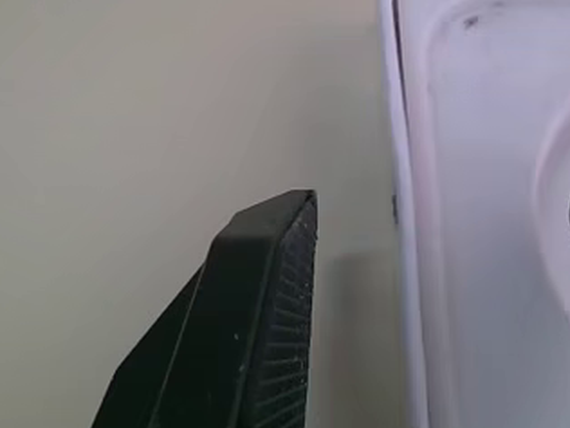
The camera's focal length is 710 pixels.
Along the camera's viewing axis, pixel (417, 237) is 11 centimeters out.
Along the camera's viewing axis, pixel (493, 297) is 10 centimeters out.
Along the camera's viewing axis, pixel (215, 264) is 8 centimeters out.
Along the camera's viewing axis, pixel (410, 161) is 11 centimeters out.
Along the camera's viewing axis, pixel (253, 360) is 7 centimeters out.
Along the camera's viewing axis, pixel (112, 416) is 7 centimeters out.
